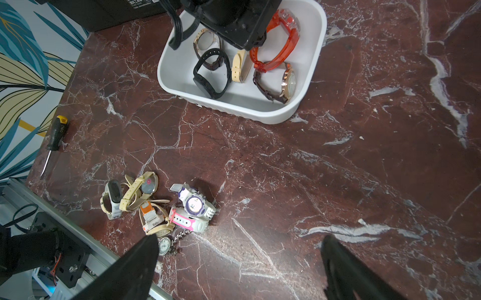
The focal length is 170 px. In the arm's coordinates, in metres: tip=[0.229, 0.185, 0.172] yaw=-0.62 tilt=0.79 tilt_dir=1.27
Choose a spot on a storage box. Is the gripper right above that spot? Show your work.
Storage box: at (242, 109)
Spot straight below the gripper: (271, 217)
Gap right in the picture ~ -0.023 m
Gap up in the picture ~ 0.126 m
Picture right, in the arm's axes = (cos(yaw), sin(yaw)) = (cos(-0.62), sin(-0.62)) = (0.814, -0.581)
Picture up, in the arm's axes = (-sin(yaw), cos(yaw)) = (0.581, 0.814)
Move = gap right * picture right + gap up * picture up = -0.023 * (0.814, -0.581) + 0.126 * (0.581, 0.814) = (0.054, 0.116) m
New position = tip + move = (0.229, 0.185) + (0.054, 0.116) = (0.283, 0.301) m
Length of the move = sqrt(0.054**2 + 0.116**2) = 0.128 m
Lined up (within 0.02 m)? 0.128 >= 0.02, so no
